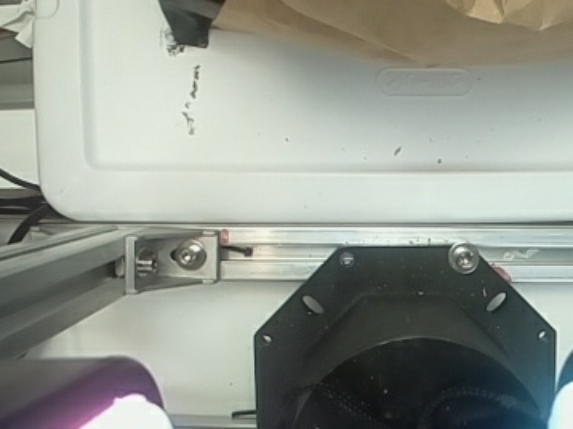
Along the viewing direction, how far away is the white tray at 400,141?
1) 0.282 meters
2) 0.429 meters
1

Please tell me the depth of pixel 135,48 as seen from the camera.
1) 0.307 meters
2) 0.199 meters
1

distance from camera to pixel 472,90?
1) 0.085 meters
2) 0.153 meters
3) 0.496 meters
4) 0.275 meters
4

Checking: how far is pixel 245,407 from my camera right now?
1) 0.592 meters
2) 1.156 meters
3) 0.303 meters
3

